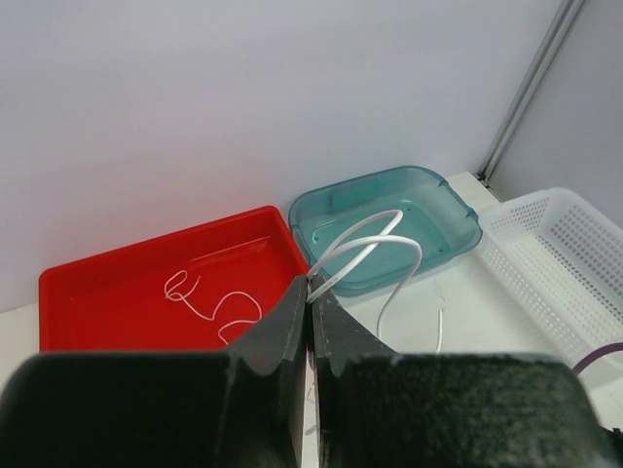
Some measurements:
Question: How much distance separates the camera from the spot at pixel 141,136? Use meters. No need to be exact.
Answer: ~0.56 metres

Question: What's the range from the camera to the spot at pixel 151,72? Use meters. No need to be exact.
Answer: ~0.50 metres

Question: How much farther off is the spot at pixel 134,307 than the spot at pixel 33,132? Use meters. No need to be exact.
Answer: ~0.21 metres

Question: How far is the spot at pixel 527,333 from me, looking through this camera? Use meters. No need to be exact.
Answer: ~0.68 metres

